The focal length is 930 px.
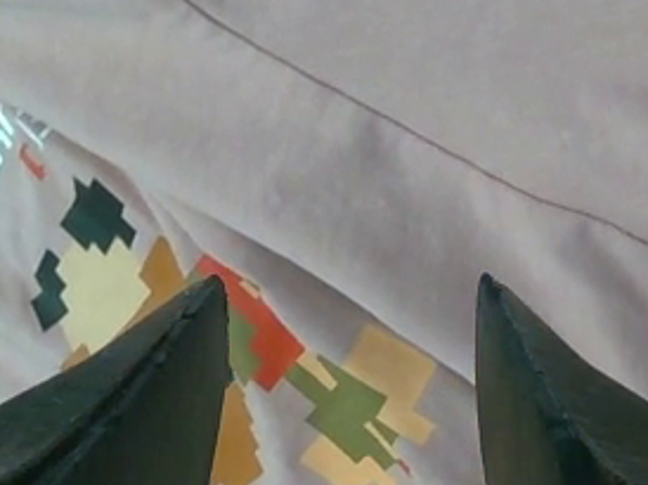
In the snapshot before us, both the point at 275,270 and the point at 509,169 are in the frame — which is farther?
the point at 275,270

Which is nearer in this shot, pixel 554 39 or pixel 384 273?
pixel 554 39

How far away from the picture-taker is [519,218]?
0.747ft

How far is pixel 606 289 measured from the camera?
0.723 ft

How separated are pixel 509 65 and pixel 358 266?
75 millimetres

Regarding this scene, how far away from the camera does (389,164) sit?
244mm

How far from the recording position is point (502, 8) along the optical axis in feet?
0.69

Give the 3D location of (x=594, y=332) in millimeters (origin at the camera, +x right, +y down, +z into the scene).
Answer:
(66, 22, 226)

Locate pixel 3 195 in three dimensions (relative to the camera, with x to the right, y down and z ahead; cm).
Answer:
(-11.8, -1.8, 35.2)

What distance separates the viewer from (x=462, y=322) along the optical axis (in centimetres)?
24.8

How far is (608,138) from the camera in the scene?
206 mm

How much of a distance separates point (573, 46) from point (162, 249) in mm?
158

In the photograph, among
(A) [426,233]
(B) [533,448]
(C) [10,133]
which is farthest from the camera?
(C) [10,133]

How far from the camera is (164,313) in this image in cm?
13.0

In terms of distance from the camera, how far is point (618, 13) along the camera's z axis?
0.20m

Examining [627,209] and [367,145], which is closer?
[627,209]

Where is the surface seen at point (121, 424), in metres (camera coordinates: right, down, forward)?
(-0.020, 0.018, 0.094)

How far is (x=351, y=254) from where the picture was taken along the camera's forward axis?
10.25 inches

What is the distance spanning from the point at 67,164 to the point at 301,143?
0.338 feet

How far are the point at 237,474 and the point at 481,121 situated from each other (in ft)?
0.55

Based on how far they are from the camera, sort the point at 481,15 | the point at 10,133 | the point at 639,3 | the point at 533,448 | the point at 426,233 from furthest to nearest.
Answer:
the point at 10,133 → the point at 426,233 → the point at 481,15 → the point at 639,3 → the point at 533,448

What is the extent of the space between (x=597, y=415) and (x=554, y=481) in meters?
0.01

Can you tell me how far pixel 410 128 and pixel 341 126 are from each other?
21 millimetres
